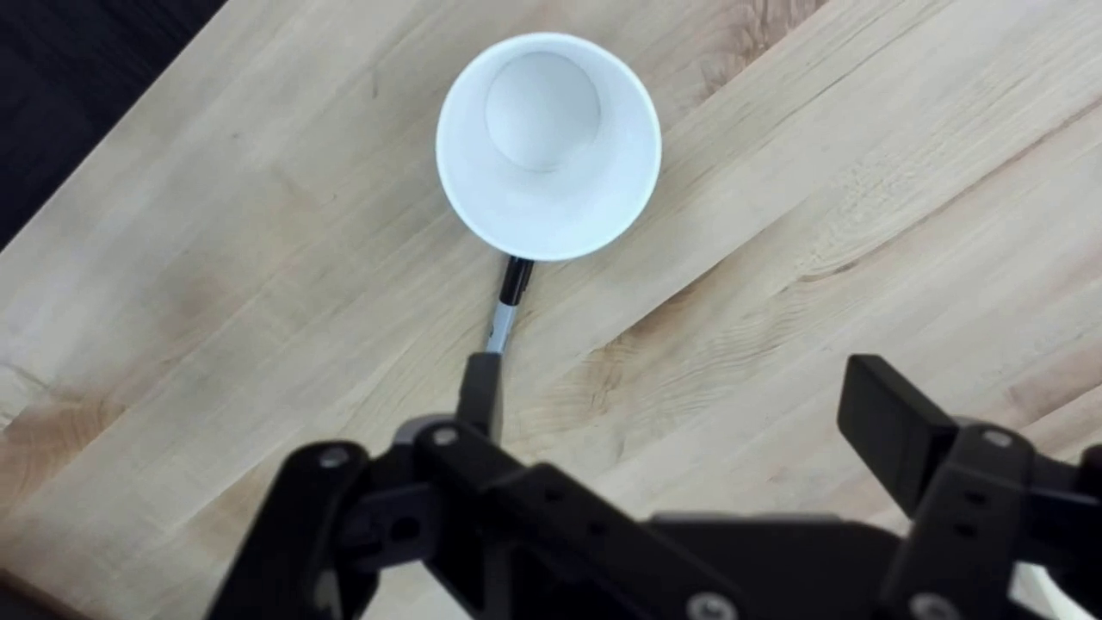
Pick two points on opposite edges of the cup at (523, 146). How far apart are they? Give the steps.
Actual span ~ 8.9 cm
Opposite edges: (436, 146), (660, 146)
Span in pixels = 660 - 436 = 224 px
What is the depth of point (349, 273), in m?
0.379
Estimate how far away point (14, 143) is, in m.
1.184
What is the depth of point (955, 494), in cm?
9.3
